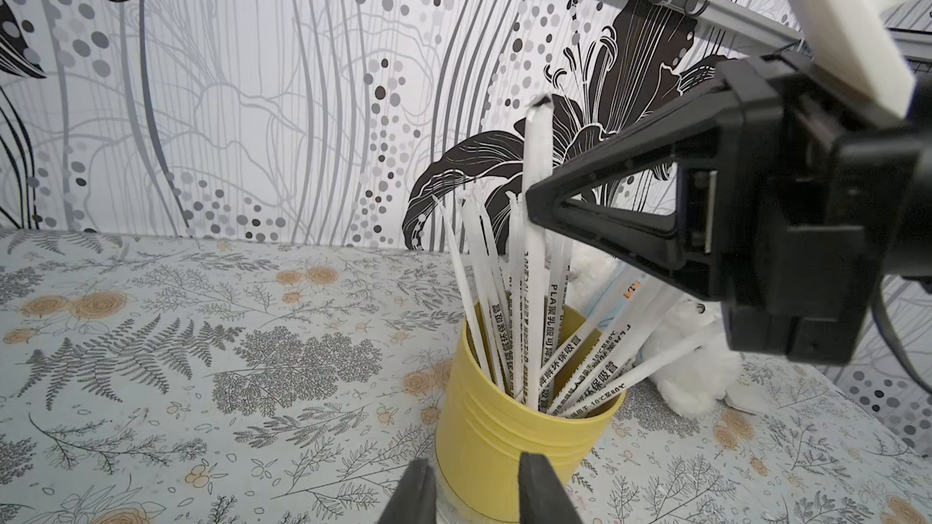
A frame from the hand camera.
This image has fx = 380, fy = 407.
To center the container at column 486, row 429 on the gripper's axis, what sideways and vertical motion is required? 8 mm to the right and 105 mm down.
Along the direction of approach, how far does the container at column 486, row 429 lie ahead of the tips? 101 mm.
